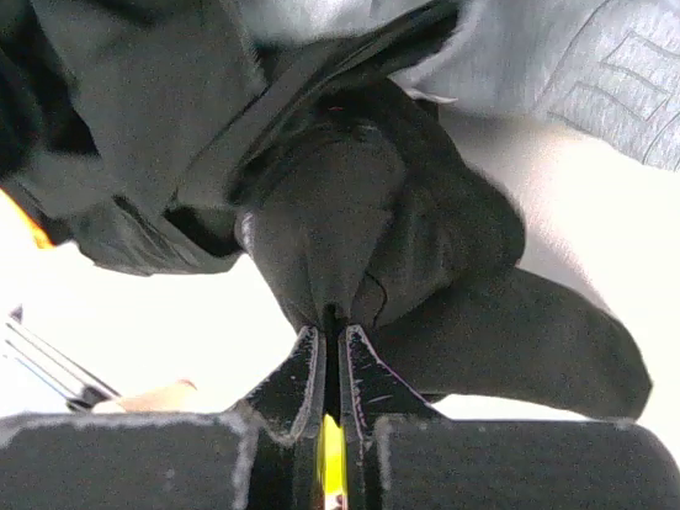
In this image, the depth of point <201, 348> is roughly 57 centimetres.
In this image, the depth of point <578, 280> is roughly 37 centimetres.
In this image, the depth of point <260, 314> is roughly 52 centimetres.
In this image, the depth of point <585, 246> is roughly 37 centimetres.
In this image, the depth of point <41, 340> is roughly 72 centimetres.
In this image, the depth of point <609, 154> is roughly 35 centimetres.
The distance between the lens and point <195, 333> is 57 centimetres.
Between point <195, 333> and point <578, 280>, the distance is 41 centimetres.
